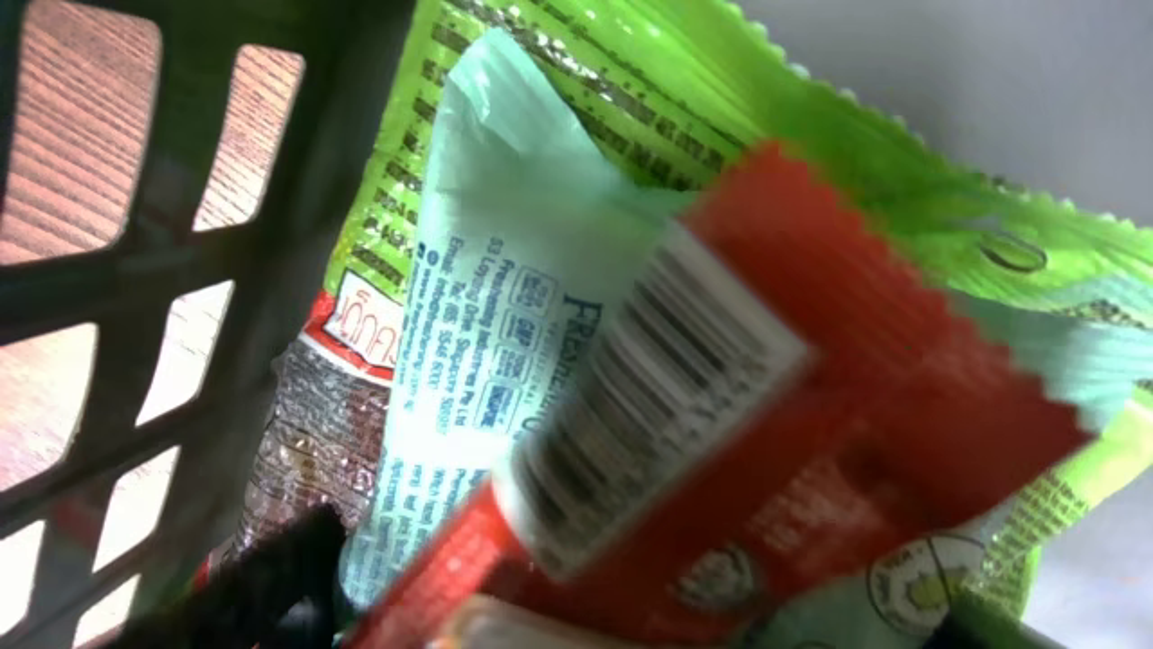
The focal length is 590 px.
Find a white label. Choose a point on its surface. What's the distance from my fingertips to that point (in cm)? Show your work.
Where the fingertips would meet: pixel (571, 533), depth: about 9.5 cm
White label: pixel (698, 354), depth: about 5.5 cm
Forward = object depth - fingertip depth = 5.5 - 9.5 = -4.0 cm
Right of the fingertips: about 1.2 cm
Down from the fingertips: about -3.1 cm
Total distance = sqrt(forward^2 + right^2 + down^2) = sqrt((-4.0)^2 + 1.2^2 + (-3.1)^2) = 5.2 cm
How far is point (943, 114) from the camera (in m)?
0.089
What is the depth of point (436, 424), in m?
0.074
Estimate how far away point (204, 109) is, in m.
0.069
